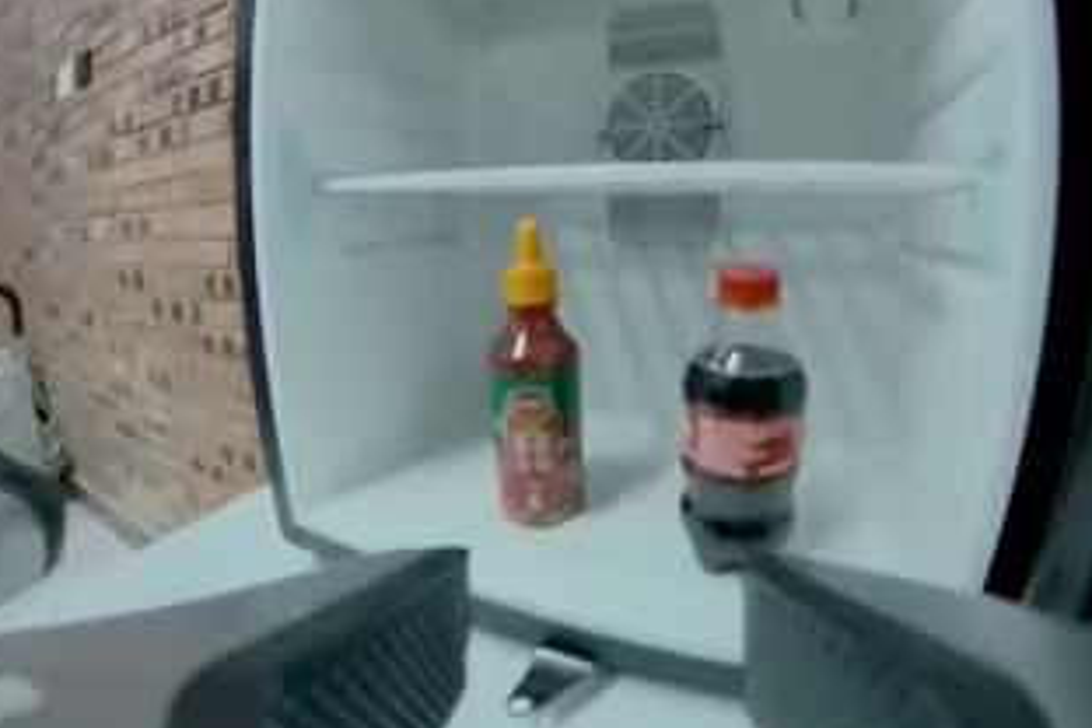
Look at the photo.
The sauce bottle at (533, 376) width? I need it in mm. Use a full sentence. The sauce bottle at (533, 376) has a width of 49 millimetres.
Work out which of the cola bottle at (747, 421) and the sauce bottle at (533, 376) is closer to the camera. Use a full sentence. Of the sauce bottle at (533, 376) and the cola bottle at (747, 421), the one nearer the lens is the cola bottle.
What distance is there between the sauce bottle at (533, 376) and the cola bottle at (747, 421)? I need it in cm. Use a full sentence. Measured point to point, the sauce bottle at (533, 376) and the cola bottle at (747, 421) are 11.8 centimetres apart.
